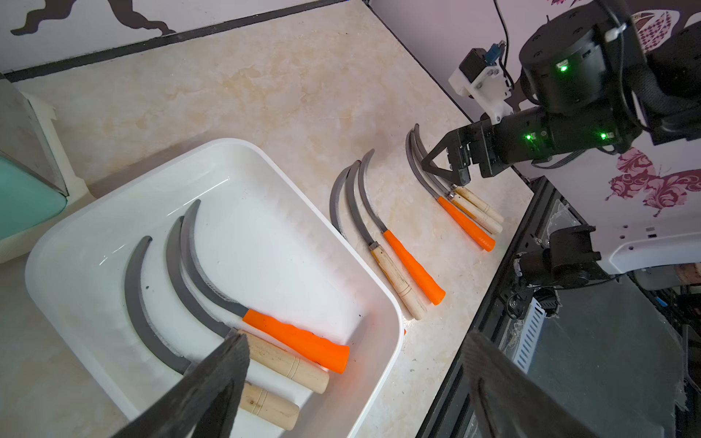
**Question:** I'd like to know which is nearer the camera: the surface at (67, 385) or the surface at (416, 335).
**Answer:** surface at (67, 385)

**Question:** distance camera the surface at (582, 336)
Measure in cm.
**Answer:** 52.8

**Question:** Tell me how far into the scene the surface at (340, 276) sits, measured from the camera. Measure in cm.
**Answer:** 37.3

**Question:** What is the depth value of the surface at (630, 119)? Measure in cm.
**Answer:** 22.7

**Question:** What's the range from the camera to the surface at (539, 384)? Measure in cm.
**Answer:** 44.5

